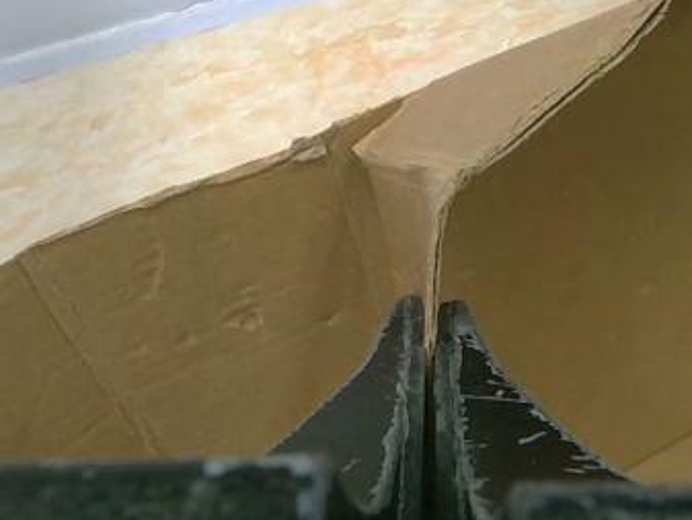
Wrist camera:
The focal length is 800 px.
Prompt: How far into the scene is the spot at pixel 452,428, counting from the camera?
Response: 8.9 cm

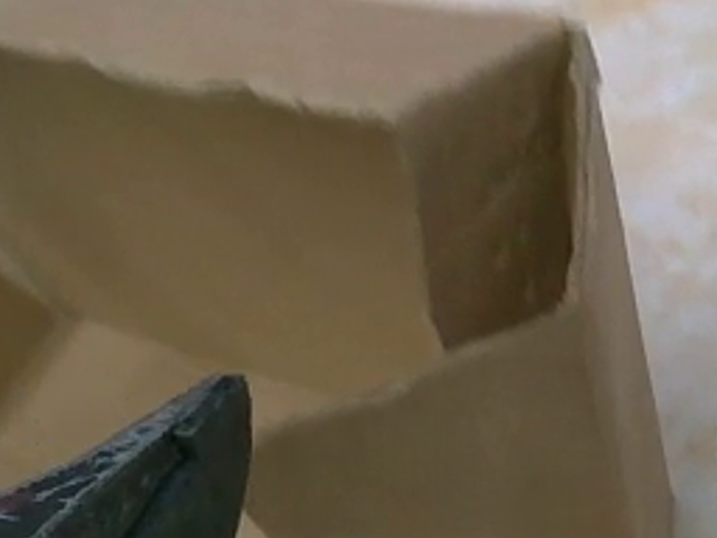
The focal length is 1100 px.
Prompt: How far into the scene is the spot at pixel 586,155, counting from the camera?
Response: 18.3 cm

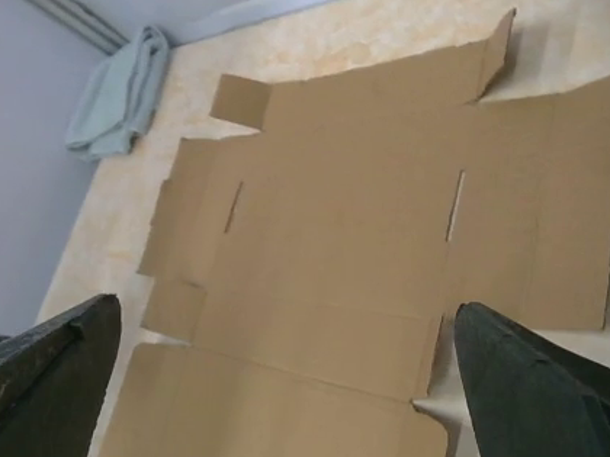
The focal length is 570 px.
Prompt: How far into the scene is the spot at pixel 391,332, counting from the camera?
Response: 42.7 cm

